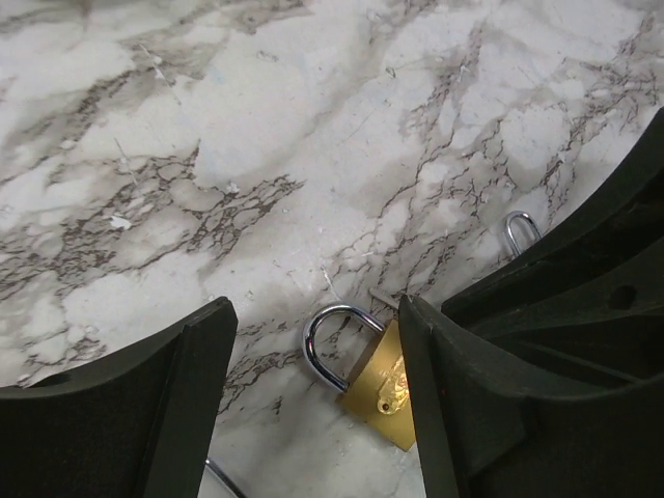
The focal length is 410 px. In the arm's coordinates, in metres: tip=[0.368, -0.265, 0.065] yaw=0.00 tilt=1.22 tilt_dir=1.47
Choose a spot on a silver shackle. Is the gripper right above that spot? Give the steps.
Silver shackle: at (339, 308)
Where the gripper would land: (292, 327)
Gap right in the picture ≈ 0.023 m
Gap up in the picture ≈ 0.011 m
Picture right, in the arm's axes = (cos(yaw), sin(yaw)) = (cos(0.00), sin(0.00)) = (1.000, 0.000)
Picture up, in the arm's axes = (-sin(yaw), cos(yaw)) = (0.000, 1.000)
Move = gap right × picture right + gap up × picture up = 0.023 × (1.000, 0.000) + 0.011 × (0.000, 1.000) = (0.023, 0.011) m
Target = tip + move = (0.368, -0.265) + (0.023, 0.011) = (0.391, -0.254) m
Distance to move = √(0.023² + 0.011²) = 0.025 m
Lined up (within 0.02 m)? 0.025 ≥ 0.02, so no
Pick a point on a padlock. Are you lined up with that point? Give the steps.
Padlock: at (377, 396)
Where the gripper would land: (292, 327)
Gap right in the picture ≈ 0.037 m
Gap up in the picture ≈ -0.032 m
Picture right, in the arm's axes = (cos(yaw), sin(yaw)) = (cos(0.00), sin(0.00)) = (1.000, 0.000)
Picture up, in the arm's axes = (-sin(yaw), cos(yaw)) = (0.000, 1.000)
Move = gap right × picture right + gap up × picture up = 0.037 × (1.000, 0.000) + (-0.032) × (0.000, 1.000) = (0.037, -0.032) m
Target = tip + move = (0.368, -0.265) + (0.037, -0.032) = (0.405, -0.297) m
Distance to move = √(0.037² + (-0.032)²) = 0.049 m
Lined up (within 0.02 m)? 0.049 ≥ 0.02, so no
